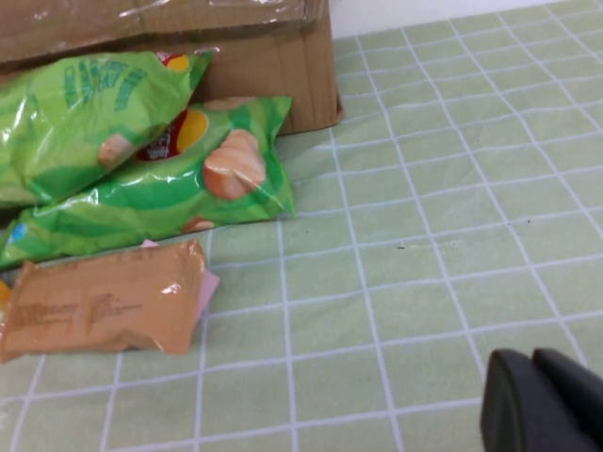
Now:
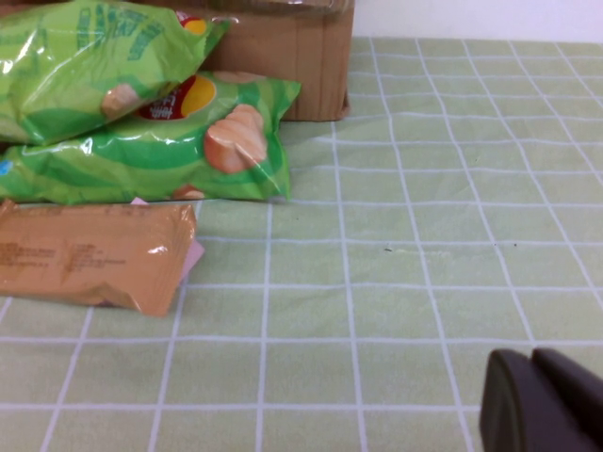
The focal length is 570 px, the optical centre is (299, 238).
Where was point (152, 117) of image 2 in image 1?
[150, 158]
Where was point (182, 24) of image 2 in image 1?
[164, 63]
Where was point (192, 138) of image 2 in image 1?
[191, 172]
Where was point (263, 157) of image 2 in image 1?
[262, 178]
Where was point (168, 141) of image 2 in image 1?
[169, 179]
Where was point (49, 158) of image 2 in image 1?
[60, 215]
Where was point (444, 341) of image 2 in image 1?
[468, 331]
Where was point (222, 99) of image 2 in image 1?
[215, 128]
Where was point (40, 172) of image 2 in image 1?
[54, 230]
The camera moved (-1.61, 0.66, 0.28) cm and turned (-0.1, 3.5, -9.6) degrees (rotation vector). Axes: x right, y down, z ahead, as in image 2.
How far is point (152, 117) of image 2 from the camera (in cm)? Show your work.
In image 1: (150, 158)
Lens distortion: small
Without the rotation = (150, 158) rotated by (0.1, -3.5, 9.6) degrees = (128, 129)
Parallax in x = 128 - 152 = -24 px
Pixels from centre = 128 - 299 = -171 px
Depth = (focal length · move right - pixels from centre · move ahead) / parallax = (570 · (-1.61) - (-171) · 0.28) / (-24) = (-917.7 - (-47.88)) / (-24) = -869.82 / (-24) = 36.2 cm
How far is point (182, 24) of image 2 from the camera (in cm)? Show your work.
In image 1: (164, 63)
Lens distortion: small
Without the rotation = (164, 63) rotated by (0.1, -3.5, 9.6) degrees = (159, 36)
Parallax in x = 159 - 182 = -23 px
Pixels from centre = 159 - 299 = -140 px
Depth = (focal length · move right - pixels from centre · move ahead) / parallax = (570 · (-1.61) - (-140) · 0.28) / (-23) = (-917.7 - (-39.2)) / (-23) = -878.5 / (-23) = 38.2 cm
